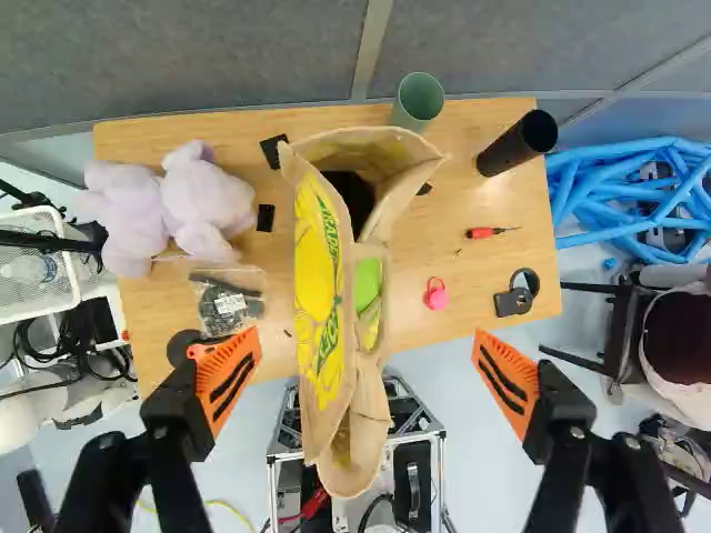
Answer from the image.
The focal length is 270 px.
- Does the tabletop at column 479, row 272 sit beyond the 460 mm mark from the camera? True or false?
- True.
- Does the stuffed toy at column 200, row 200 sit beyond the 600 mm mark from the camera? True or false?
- False.
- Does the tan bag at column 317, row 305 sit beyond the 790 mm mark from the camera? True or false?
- False.
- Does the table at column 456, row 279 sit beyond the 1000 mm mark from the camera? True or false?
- False.
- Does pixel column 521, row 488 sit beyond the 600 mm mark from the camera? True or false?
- True.
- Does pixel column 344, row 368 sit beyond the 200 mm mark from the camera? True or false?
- True.
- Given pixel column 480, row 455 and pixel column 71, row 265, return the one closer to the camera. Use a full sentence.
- Measured from the camera, the closer of pixel column 480, row 455 and pixel column 71, row 265 is pixel column 71, row 265.
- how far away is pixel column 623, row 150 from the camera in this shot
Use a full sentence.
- From the viewpoint of this photo, pixel column 623, row 150 is 1265 mm away.
